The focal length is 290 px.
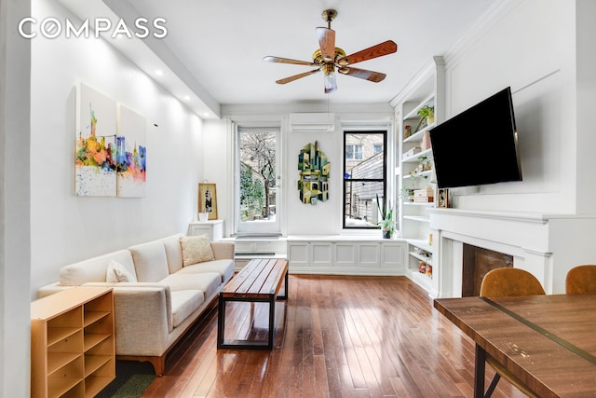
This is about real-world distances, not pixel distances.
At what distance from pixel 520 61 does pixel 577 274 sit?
5.77 ft

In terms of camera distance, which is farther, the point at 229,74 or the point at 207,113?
the point at 207,113

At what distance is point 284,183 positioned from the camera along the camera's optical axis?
17.6 ft

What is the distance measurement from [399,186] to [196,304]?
12.5 ft

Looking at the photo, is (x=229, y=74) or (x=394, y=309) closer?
(x=394, y=309)

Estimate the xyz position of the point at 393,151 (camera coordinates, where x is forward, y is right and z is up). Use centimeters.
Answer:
(530, 174, 87)

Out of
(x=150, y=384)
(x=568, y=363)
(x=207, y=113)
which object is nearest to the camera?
(x=568, y=363)

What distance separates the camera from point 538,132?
2.23m

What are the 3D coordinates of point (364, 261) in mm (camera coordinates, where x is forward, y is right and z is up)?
(4836, 1107, -1037)

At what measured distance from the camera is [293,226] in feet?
17.6

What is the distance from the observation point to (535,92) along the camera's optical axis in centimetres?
225

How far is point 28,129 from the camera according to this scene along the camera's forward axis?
1.55 meters

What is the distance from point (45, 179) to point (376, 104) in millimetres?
4822

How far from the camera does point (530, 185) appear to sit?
229 cm

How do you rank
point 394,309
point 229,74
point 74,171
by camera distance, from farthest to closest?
point 229,74 → point 394,309 → point 74,171

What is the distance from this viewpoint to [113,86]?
9.18 ft

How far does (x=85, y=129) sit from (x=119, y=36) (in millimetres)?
921

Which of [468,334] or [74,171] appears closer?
[468,334]

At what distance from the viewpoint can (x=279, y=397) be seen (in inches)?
71.5

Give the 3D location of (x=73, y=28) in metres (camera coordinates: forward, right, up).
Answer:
(2.26, -1.75, 1.32)

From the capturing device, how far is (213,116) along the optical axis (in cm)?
515

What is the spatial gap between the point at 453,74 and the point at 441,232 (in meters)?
1.86

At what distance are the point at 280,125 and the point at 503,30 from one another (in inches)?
140
